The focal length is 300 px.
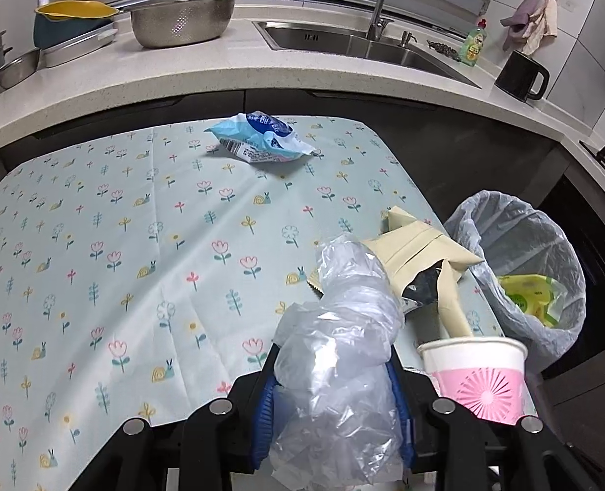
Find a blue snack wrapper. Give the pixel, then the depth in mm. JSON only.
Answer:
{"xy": [262, 139], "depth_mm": 330}

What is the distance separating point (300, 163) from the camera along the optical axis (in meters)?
0.366

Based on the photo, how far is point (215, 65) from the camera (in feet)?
1.360

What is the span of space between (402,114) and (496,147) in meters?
0.372

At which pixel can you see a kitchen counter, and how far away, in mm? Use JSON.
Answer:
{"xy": [232, 71], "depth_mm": 416}

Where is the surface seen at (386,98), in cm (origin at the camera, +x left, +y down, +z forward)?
(-15.7, -29.3, 52.9)

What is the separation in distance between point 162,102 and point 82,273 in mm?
320

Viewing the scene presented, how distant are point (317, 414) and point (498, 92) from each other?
3.340 ft

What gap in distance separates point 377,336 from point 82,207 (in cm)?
35.7

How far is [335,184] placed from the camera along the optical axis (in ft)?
1.142

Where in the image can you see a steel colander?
[178, 19]

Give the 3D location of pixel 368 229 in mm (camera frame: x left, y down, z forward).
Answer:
(-68, -17, 307)

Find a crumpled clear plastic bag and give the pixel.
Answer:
(345, 369)

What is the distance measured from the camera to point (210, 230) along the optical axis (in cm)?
28.1

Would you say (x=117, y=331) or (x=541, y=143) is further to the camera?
(x=541, y=143)

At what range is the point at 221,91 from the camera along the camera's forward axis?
44.8 centimetres

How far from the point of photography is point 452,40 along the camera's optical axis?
952mm

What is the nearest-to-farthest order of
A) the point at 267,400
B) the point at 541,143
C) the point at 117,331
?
the point at 267,400, the point at 117,331, the point at 541,143

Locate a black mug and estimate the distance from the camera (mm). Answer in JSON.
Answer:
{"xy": [524, 76], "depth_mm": 684}

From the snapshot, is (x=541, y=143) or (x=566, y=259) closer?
(x=566, y=259)

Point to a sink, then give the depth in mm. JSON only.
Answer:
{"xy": [369, 46], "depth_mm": 834}

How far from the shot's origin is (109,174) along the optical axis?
1.073 feet

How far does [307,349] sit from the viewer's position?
84mm
